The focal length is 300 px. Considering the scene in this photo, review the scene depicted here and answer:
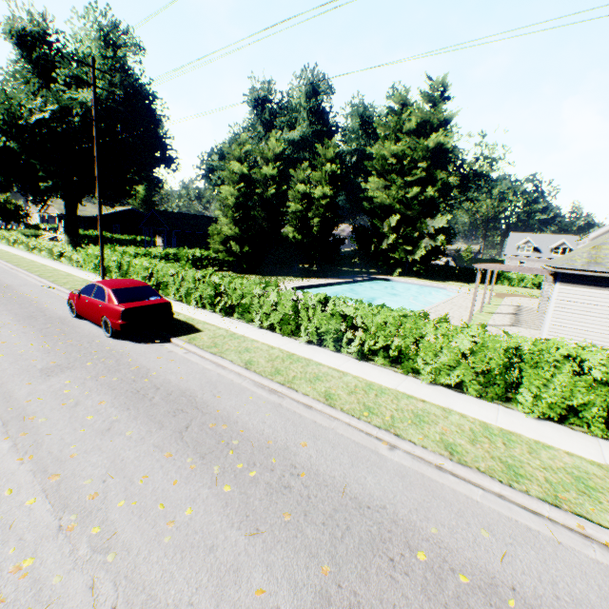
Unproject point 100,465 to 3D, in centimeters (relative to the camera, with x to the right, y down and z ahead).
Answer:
(-311, 246, 464)

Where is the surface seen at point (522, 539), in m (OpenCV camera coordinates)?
(2.92, 3.13, 4.07)

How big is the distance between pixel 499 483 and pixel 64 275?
79.5ft

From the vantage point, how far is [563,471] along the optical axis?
17.4ft

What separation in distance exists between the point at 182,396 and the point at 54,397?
250 cm

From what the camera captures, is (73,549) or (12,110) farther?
(12,110)

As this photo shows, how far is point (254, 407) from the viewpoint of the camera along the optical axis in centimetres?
662

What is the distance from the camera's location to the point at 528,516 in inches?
175

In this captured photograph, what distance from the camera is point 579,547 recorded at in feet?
13.2

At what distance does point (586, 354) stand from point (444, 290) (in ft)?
95.3

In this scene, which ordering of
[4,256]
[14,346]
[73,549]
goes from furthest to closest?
[4,256]
[14,346]
[73,549]

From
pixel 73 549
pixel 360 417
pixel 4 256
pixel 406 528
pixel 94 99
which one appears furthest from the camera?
pixel 4 256

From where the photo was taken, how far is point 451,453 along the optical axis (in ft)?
18.1

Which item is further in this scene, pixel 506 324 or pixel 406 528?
pixel 506 324

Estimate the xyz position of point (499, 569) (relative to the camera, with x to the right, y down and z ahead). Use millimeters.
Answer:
(2324, 3165, 3637)

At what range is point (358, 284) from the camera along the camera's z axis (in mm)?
33531

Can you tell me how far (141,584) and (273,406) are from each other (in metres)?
3.77

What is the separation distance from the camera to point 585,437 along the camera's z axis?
643 cm

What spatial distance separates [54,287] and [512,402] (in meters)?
20.5

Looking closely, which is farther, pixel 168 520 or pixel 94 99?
pixel 94 99

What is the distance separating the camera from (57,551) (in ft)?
11.1

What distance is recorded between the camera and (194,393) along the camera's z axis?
22.9 feet

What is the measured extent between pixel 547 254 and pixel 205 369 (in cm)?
6629
